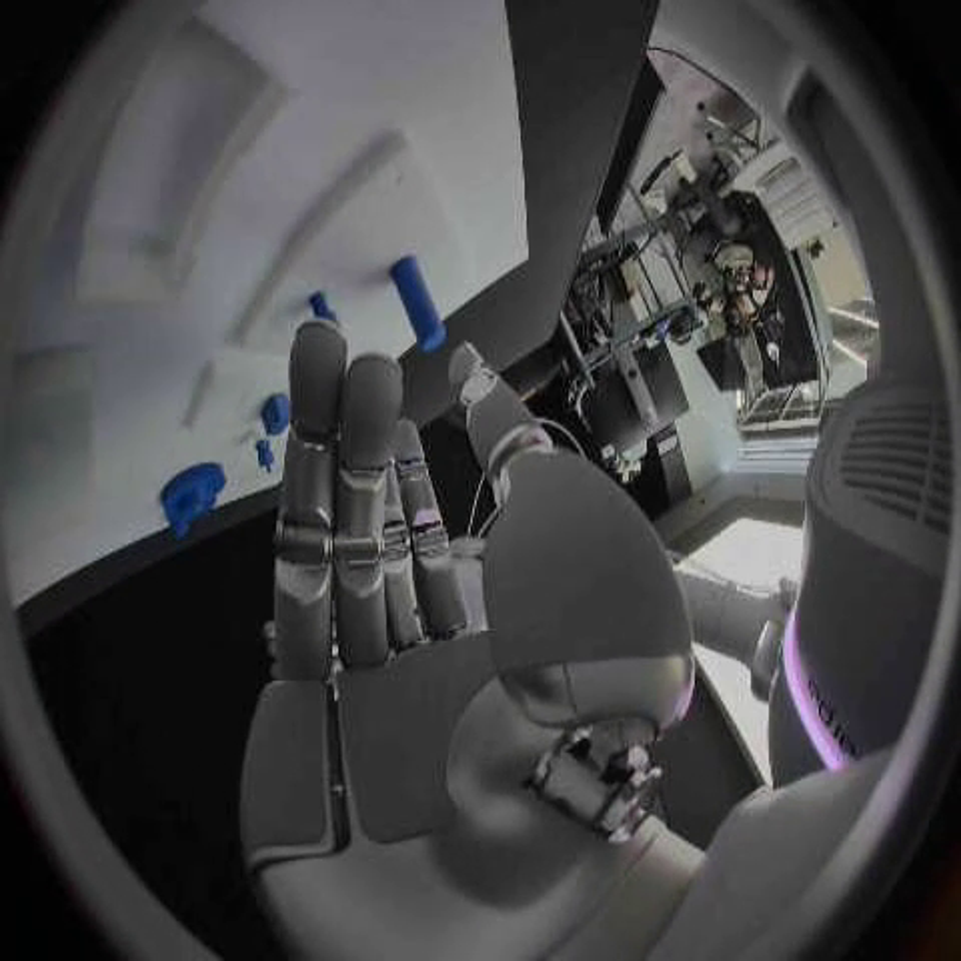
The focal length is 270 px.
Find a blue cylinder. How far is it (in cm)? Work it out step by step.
Pixel: (405, 275)
Opposite edges: (400, 261), (437, 348)
Span in pixels = sqrt((437 - 400)^2 + (348 - 261)^2) = 95 px
True span: about 4.6 cm
Distance = focal length * true span / span in pixels = 270 * 4.6 / 95 = 13.1 cm
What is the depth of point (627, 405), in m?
1.12
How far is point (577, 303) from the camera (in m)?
1.17
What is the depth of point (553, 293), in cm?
33.1
